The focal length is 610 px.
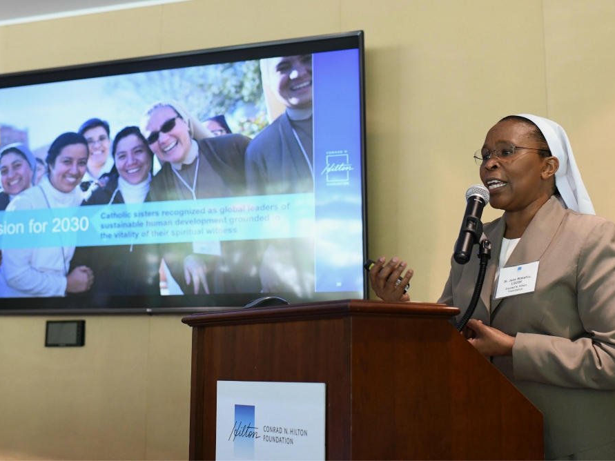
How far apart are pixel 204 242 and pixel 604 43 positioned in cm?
210

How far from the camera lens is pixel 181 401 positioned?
307 cm

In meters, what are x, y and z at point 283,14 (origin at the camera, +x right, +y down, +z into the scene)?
(-0.13, -1.15, 3.26)

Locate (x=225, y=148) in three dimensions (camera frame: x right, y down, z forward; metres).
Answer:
(-0.42, -0.42, 3.13)

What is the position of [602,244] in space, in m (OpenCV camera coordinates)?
(0.75, 0.04, 1.55)

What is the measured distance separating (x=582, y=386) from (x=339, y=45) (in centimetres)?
205

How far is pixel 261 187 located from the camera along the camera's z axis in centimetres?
305

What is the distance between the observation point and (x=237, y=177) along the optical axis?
3098 millimetres

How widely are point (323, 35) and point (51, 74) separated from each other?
5.22 feet

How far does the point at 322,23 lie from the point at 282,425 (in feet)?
8.19

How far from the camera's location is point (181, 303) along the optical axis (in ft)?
10.1

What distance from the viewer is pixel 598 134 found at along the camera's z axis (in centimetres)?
273

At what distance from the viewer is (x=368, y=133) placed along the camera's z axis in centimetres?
306

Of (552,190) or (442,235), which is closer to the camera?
(552,190)

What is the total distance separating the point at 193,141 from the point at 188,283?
0.74 m

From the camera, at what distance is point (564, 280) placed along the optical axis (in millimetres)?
1573

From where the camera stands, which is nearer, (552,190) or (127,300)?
(552,190)

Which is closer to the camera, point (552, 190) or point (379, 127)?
point (552, 190)

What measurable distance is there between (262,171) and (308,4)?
0.94 metres

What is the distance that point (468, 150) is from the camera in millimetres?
2889

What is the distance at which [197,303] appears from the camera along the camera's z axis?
3034 mm
